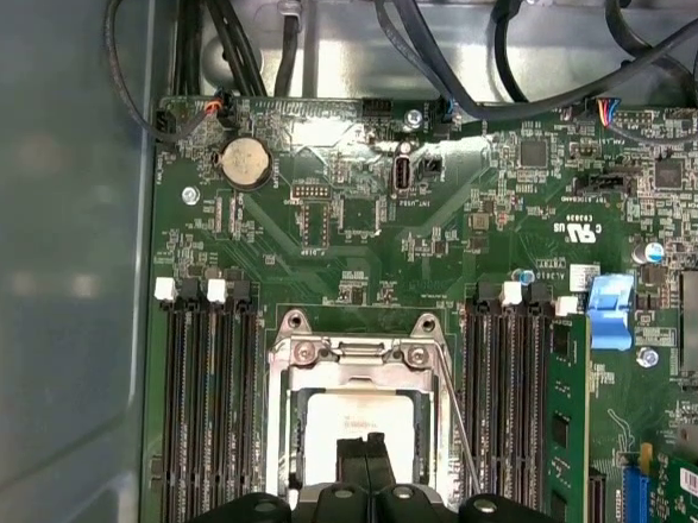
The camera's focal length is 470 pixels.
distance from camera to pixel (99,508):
16.6 cm
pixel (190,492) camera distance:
19.1 cm
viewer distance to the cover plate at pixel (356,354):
19.2 cm
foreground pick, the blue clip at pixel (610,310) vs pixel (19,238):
pixel (19,238)
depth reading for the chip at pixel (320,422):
18.8 cm
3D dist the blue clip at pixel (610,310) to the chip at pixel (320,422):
12.8 cm
